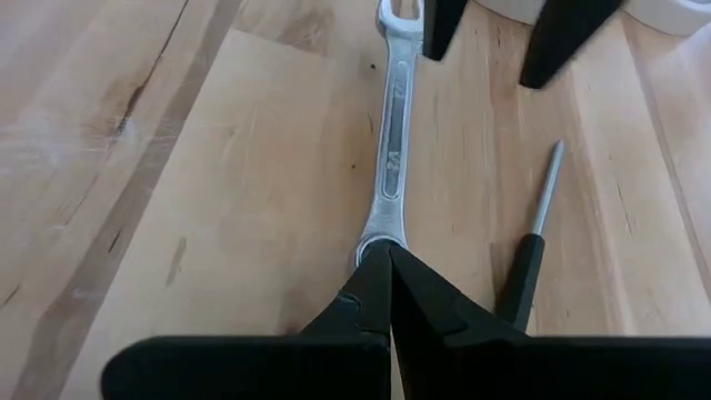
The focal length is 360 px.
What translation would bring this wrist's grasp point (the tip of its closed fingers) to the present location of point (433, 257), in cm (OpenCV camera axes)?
(1.5, -0.1, 1.2)

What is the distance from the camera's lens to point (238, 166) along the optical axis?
117mm

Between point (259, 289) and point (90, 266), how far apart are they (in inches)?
1.73

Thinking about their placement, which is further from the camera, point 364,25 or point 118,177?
point 364,25

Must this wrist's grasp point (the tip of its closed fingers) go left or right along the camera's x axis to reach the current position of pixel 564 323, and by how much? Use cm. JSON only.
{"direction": "right", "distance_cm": 6.2}

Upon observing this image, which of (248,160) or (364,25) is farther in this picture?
(364,25)

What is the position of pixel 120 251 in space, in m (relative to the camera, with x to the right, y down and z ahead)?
(-0.065, 0.013, 0.097)

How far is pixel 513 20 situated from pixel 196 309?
0.205 m

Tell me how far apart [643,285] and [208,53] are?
190 mm

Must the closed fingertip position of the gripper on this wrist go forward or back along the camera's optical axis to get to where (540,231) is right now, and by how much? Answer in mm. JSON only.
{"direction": "forward", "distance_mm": 28}

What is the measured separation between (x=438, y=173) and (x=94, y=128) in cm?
11.5

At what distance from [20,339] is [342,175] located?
0.095 m

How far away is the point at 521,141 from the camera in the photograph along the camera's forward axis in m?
0.156

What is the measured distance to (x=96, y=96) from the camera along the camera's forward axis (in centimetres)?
11.4

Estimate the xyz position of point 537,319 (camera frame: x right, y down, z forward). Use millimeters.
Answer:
(61, 40, 122)

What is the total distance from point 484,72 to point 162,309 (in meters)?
0.161

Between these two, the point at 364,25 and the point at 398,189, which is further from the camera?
the point at 364,25

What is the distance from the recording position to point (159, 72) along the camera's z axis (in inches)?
4.86

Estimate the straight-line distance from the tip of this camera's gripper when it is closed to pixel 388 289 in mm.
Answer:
34

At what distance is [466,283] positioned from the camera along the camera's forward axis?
0.121 meters

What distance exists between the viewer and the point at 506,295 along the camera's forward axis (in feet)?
0.399

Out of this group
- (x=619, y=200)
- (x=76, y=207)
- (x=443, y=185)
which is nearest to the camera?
(x=76, y=207)

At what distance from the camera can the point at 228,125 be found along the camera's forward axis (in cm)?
12.2

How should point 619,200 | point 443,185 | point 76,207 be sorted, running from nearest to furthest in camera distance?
1. point 76,207
2. point 443,185
3. point 619,200

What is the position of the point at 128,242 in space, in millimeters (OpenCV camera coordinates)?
(-64, 11, 99)

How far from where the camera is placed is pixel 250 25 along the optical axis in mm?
143

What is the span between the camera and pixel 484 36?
0.180m
